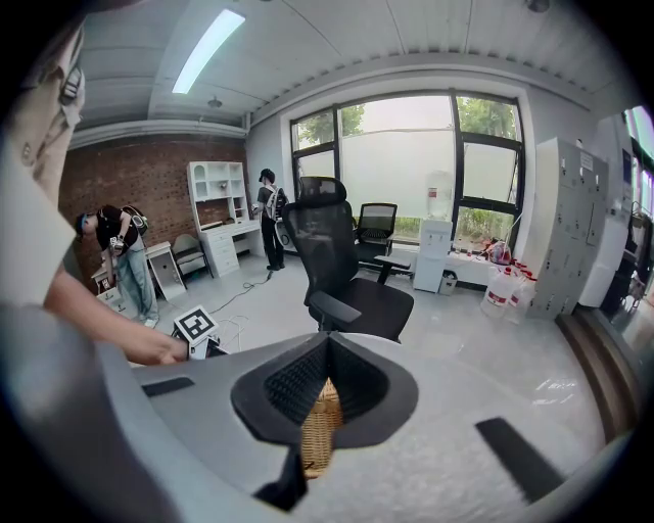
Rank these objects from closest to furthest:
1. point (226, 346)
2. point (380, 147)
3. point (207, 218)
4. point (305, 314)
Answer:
1. point (226, 346)
2. point (305, 314)
3. point (380, 147)
4. point (207, 218)

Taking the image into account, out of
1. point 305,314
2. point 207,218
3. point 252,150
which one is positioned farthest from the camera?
point 252,150

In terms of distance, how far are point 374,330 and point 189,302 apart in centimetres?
231.4

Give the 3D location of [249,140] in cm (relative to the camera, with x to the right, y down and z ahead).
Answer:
(-169.5, -248.5, 262.2)

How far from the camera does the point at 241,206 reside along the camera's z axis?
113.95 inches

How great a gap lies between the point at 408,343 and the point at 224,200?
362.9 centimetres

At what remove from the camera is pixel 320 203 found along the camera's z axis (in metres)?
0.870

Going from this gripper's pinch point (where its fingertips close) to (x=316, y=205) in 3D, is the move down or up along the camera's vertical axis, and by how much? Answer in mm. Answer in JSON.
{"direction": "up", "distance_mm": 344}

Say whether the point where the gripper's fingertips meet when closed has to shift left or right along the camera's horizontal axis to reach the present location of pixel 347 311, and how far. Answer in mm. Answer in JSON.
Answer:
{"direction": "right", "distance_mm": 77}

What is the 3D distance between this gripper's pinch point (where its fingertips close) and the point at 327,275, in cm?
79.7

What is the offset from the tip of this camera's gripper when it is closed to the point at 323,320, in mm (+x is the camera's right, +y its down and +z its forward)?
(-20, 245, 583)

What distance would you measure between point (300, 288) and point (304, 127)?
9.282 ft

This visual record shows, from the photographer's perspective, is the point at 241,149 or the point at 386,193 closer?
the point at 386,193

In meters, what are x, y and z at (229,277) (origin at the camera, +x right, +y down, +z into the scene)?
(-1.645, 0.343, 2.277)

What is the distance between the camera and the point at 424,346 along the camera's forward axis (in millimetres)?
1046

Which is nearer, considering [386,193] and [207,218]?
[386,193]

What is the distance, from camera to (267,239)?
232.2cm

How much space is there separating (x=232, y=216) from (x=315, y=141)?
2.120m

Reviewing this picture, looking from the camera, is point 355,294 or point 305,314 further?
point 305,314

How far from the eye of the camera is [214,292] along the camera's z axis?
73.67 inches

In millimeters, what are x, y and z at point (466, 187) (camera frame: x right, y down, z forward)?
(1797, -907, 1521)

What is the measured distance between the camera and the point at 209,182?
217.1cm

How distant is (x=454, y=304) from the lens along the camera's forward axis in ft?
4.664

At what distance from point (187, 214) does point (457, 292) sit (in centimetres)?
431.3

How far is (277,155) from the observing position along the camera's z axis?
8.042 ft

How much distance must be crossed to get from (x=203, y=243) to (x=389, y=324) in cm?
291.7

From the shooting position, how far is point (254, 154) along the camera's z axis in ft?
8.806
